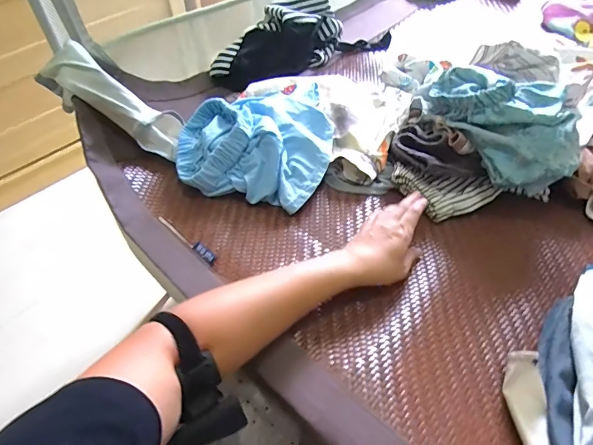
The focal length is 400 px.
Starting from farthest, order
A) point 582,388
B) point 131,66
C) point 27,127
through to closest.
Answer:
point 27,127 > point 131,66 > point 582,388

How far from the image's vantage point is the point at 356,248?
467 millimetres

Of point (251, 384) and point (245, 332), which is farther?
point (251, 384)

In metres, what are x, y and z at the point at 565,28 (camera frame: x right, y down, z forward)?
(0.595, -0.429, 0.878)

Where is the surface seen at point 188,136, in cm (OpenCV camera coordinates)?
(-16.9, -13.4, 62.3)

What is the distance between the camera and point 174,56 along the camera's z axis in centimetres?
77.5

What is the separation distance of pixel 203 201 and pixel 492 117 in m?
0.42

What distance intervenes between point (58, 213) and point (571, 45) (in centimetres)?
150.7

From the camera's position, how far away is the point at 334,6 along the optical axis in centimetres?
103.7

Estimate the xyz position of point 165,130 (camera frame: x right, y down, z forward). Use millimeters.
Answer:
(-217, -152, 659)

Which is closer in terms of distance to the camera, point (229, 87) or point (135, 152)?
point (135, 152)

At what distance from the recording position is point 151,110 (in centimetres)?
61.5

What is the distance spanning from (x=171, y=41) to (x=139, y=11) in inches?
21.08

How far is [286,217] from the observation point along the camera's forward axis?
56.8cm

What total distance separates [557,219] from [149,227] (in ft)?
1.89

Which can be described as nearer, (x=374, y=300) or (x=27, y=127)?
(x=374, y=300)

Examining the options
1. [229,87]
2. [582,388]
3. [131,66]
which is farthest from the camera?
[229,87]

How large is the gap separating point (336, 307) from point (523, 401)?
20.6 cm

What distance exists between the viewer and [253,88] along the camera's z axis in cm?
70.1

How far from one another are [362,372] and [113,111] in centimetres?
47.6

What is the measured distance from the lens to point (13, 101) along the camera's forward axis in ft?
3.48

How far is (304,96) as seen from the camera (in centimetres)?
66.5

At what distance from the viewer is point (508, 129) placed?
51.9 cm
